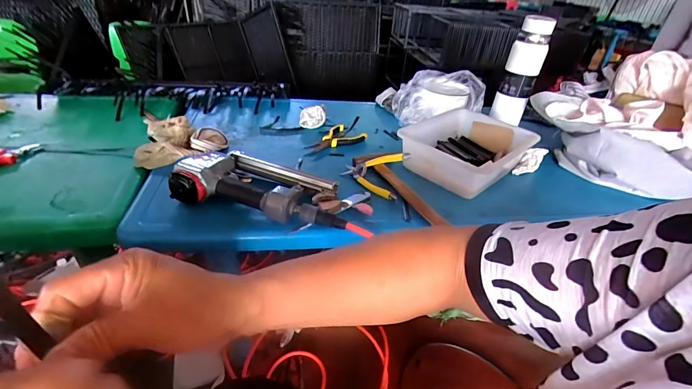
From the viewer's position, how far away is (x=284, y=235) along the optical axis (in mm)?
533

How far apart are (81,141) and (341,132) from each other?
22.04 inches

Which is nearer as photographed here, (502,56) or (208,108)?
(208,108)

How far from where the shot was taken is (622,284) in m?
0.194

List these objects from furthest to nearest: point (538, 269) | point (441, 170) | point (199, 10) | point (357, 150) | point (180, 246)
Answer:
point (199, 10) → point (357, 150) → point (441, 170) → point (180, 246) → point (538, 269)

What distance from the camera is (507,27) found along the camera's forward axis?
1.757 m

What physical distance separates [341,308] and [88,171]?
618 mm

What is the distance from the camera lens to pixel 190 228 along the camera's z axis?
20.43 inches

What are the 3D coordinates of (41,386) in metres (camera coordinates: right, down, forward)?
(-0.111, 0.070, 0.126)

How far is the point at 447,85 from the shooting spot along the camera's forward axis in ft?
3.034

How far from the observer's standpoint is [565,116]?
0.785 metres

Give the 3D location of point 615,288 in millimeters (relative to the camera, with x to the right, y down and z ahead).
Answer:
(154, 53, 196)

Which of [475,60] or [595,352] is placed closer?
[595,352]

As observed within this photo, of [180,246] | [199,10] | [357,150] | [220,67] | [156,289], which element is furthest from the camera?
[199,10]

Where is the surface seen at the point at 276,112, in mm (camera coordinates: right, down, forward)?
(-179, -212, 893)

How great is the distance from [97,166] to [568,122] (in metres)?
0.970

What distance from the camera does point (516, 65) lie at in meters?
0.833

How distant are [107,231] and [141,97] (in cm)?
51.3

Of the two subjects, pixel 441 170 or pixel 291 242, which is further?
pixel 441 170

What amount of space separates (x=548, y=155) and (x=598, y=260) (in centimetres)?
64.9

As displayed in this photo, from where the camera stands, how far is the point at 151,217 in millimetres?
531

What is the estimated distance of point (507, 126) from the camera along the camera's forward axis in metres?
0.817

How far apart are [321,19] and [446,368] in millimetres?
1772
